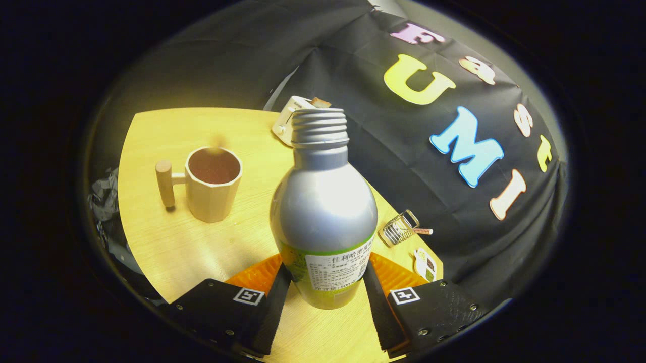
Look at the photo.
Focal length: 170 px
1. Nearer to camera: pixel [234, 271], or pixel [451, 199]?
(A) pixel [234, 271] (B) pixel [451, 199]
(A) pixel [234, 271]
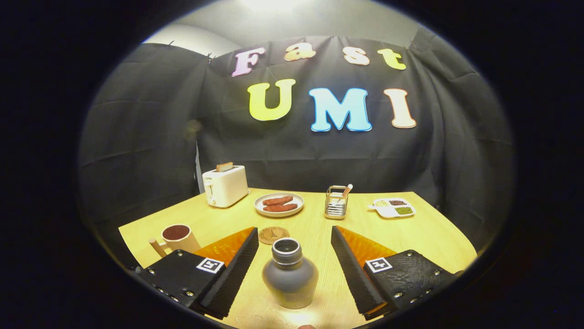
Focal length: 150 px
2. Nearer to camera: pixel [346, 69], or pixel [413, 238]?
(A) pixel [346, 69] (B) pixel [413, 238]
(B) pixel [413, 238]
